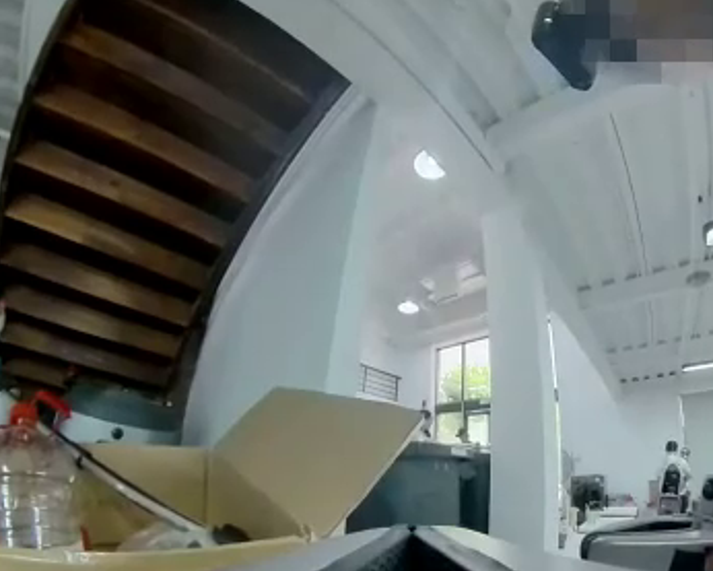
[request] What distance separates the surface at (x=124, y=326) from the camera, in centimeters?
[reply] 176.6 cm.
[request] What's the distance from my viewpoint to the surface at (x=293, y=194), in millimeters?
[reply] 1716 mm.
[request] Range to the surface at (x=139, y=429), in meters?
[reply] 1.017 m.
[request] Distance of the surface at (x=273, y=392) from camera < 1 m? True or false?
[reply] True.
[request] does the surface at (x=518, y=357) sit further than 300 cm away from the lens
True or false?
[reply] False.
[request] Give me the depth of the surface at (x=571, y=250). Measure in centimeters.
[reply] 221.9 cm.
